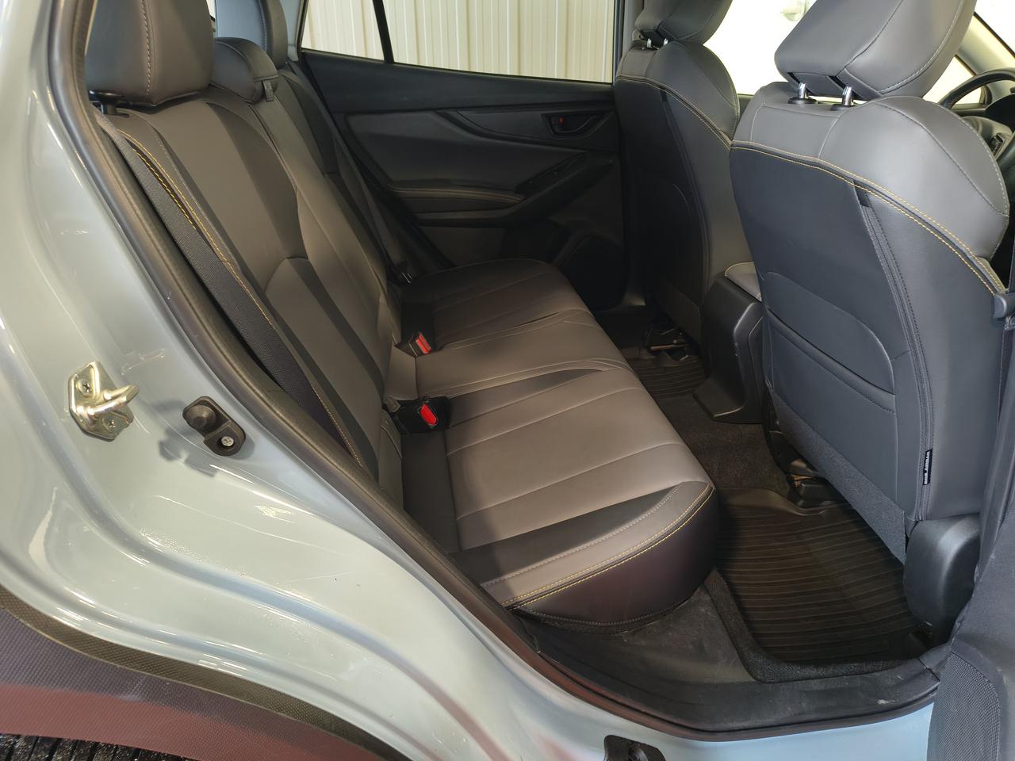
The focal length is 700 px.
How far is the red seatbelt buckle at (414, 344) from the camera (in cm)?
156.5
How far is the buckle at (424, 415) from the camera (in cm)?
129.0
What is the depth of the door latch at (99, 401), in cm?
62.0
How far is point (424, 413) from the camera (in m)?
1.272
